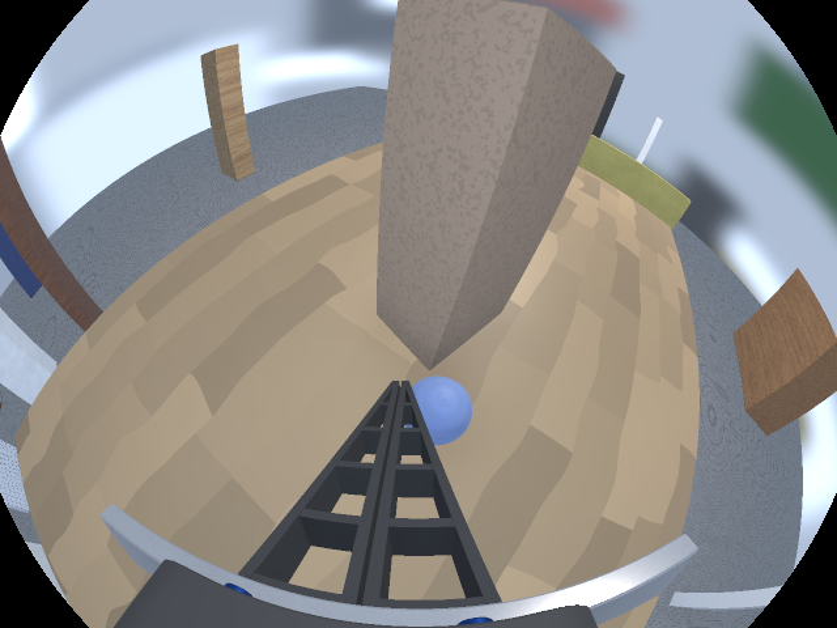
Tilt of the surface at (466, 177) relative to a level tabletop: 90 degrees
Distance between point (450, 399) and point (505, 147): 5 inches
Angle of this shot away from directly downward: 37 degrees
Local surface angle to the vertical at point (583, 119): 0 degrees
